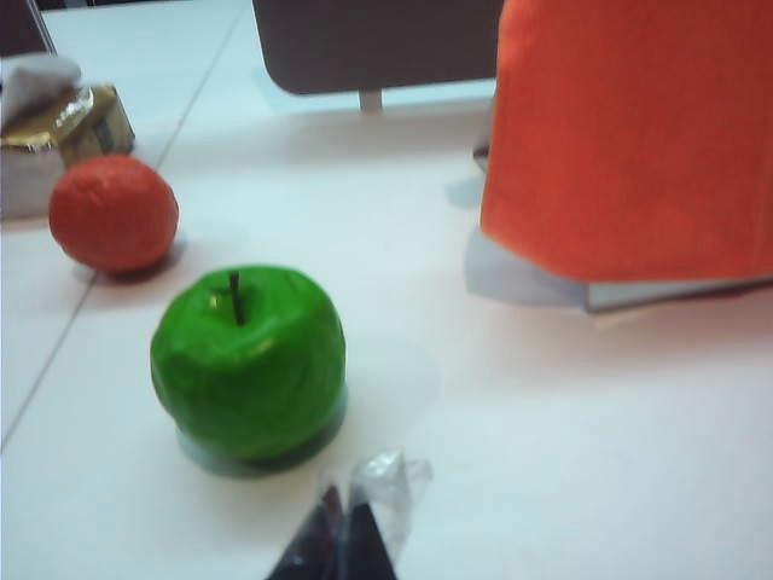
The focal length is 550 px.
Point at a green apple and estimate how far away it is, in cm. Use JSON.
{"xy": [248, 360], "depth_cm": 20.6}
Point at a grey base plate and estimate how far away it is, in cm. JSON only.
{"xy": [678, 294], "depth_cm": 31.2}
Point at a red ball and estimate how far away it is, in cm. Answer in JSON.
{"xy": [115, 213], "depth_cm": 32.8}
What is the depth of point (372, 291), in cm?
33.9
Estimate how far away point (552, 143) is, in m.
0.26
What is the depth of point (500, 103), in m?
0.25
